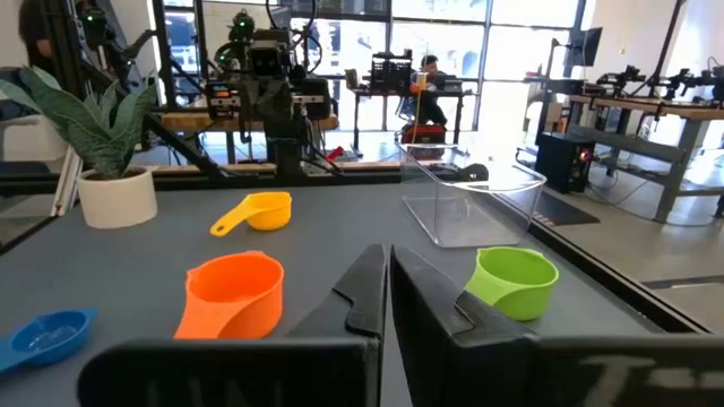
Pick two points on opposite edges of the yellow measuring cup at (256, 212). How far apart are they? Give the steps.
Physical span ≈ 10.6 cm
Edges: (222, 217), (291, 208)
Apparent span = sqrt((291 - 222)^2 + (217 - 208)^2) = 70 px
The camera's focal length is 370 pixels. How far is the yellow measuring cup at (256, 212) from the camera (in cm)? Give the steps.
Depth = focal length * physical span / apparent span = 370 * 10.6 / 70 = 56.0 cm
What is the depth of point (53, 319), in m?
0.34
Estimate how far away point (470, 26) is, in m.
4.41
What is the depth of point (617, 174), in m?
3.77
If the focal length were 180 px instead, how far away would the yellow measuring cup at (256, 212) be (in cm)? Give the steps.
Depth = focal length * physical span / apparent span = 180 * 10.6 / 70 = 27.3 cm
